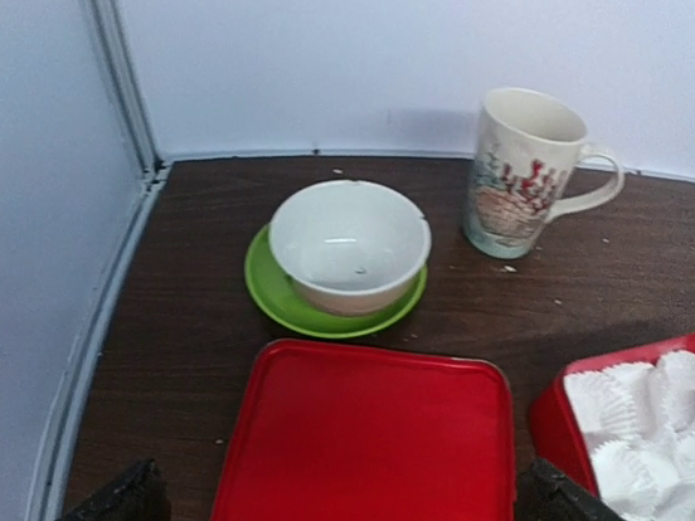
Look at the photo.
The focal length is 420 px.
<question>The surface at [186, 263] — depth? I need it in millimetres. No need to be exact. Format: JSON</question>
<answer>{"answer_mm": 375}</answer>
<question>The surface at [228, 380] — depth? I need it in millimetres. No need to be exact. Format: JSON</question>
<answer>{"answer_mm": 299}</answer>
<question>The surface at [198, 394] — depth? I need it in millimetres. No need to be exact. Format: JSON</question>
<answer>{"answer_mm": 290}</answer>
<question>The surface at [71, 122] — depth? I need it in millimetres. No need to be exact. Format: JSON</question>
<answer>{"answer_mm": 348}</answer>
